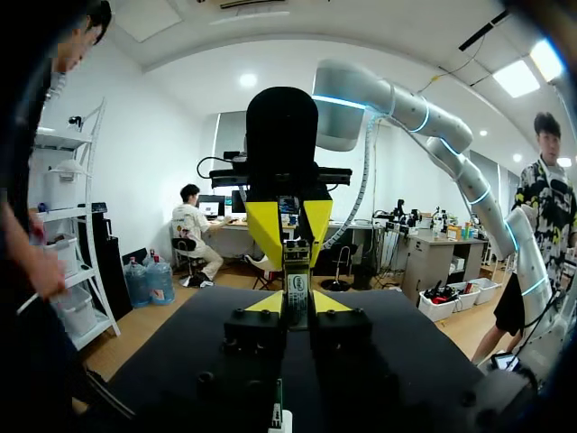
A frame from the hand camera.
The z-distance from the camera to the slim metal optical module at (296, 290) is 11 cm.
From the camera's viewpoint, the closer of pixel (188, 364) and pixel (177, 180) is pixel (188, 364).
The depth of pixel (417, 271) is 160 cm.
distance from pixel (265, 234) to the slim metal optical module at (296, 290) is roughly 6 cm
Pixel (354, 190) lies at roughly 281 cm from the camera.
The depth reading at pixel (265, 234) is 15 cm.
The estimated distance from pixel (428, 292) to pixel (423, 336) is 155 cm.
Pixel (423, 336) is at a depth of 31 cm.
